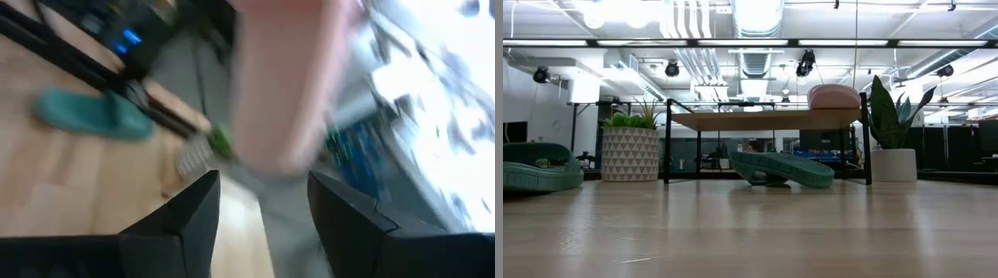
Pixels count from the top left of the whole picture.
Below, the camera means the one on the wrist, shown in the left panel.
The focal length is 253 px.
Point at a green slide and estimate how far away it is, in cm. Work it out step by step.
Location: (93, 115)
Edge pixels: (35, 101), (152, 121)
Span in the image = sqrt((152 - 35)^2 + (121 - 101)^2) = 119 px
Physical span ≈ 24.7 cm
Distance = focal length * physical span / span in the image = 253 * 24.7 / 119 = 52.5 cm
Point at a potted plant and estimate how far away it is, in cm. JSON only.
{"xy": [202, 150], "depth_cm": 65.7}
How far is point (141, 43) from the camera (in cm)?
57.5
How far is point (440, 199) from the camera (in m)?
4.227
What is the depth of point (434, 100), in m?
4.289
